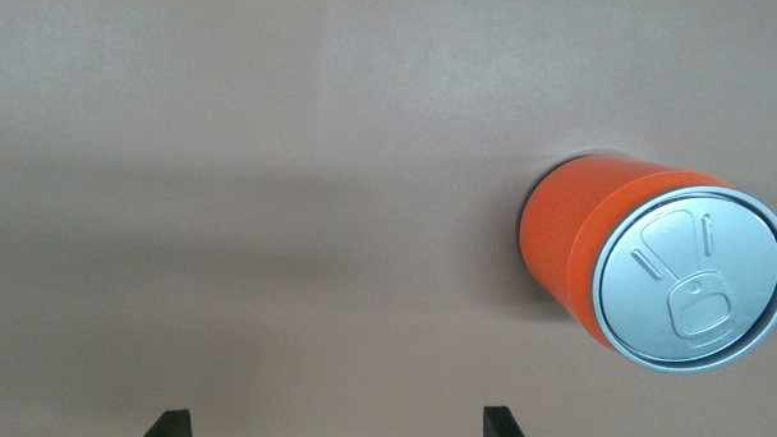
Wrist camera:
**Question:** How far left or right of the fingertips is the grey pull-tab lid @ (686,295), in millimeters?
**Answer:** Right: 279 millimeters

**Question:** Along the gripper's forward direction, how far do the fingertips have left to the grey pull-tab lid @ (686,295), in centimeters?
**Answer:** Roughly 24.5 centimeters

